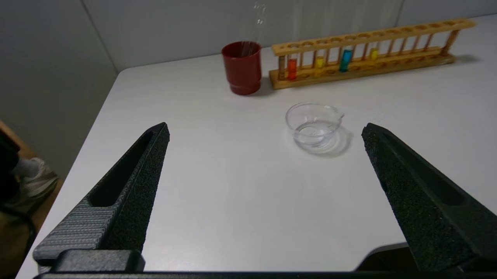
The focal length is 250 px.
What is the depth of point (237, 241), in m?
0.31
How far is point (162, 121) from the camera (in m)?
0.50
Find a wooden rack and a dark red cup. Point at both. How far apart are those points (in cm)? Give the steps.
Wooden rack: pixel (425, 55), depth ≈ 55.2 cm
Dark red cup: pixel (242, 67), depth ≈ 49.2 cm
Offset across the image ≈ 40.8 cm
Depth offset = 55.2 − 49.2 = 6.0 cm
Straight-line distance = √(offset across the image² + depth offset²) = √(40.8² + 6.0²) = 41.2 cm
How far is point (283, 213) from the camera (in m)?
0.33
